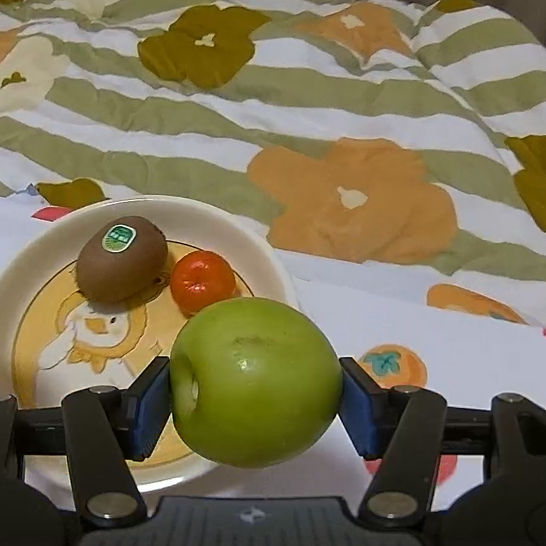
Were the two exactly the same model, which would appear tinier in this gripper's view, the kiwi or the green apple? The kiwi.
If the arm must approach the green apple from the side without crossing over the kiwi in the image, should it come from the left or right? Right.
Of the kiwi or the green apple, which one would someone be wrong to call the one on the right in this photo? The kiwi.
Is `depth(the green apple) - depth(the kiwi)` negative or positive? Negative.
